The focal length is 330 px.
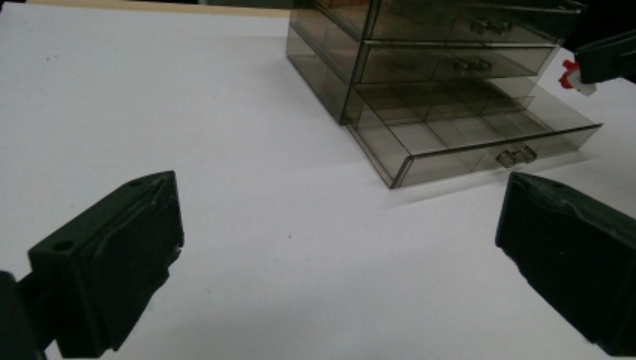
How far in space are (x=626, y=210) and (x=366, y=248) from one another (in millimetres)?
236

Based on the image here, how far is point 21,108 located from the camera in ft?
0.72

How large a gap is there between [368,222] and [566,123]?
0.847 feet

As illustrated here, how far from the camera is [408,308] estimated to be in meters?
0.17

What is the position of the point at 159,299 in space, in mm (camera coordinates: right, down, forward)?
(-72, 54, 147)

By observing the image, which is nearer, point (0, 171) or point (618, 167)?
point (0, 171)

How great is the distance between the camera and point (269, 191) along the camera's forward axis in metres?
0.21

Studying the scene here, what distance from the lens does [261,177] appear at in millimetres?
214

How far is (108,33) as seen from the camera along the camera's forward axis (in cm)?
31.6

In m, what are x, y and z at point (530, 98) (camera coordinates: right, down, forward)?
(0.227, -0.088, 0.346)

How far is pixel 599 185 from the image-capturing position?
0.28 metres

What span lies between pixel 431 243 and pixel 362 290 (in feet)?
0.19

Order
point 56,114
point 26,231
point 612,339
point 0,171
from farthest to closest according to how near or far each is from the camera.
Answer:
point 56,114 > point 0,171 > point 26,231 > point 612,339

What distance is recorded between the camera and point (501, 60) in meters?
0.30

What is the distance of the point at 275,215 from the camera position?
0.19 m

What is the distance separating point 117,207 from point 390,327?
5.31 inches

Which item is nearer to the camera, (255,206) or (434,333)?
(434,333)

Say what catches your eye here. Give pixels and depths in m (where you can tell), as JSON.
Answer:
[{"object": "open drawer", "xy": [482, 143]}, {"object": "red strip", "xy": [570, 68], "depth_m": 0.239}]
